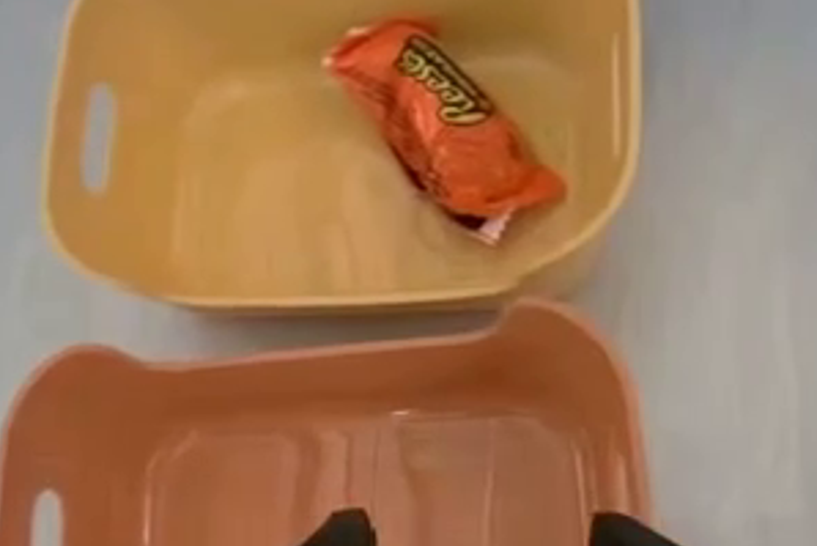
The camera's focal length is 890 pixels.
Turning the image 90 degrees counterclockwise, in which half would the yellow plastic tray at (234,198) land, bottom or top?
[a] top [b] bottom
[b] bottom
To set a sponge in the same half of the image as the part of the yellow plastic tray at (234,198), should the robot put it in the left or right half?
[a] right [b] left
[b] left
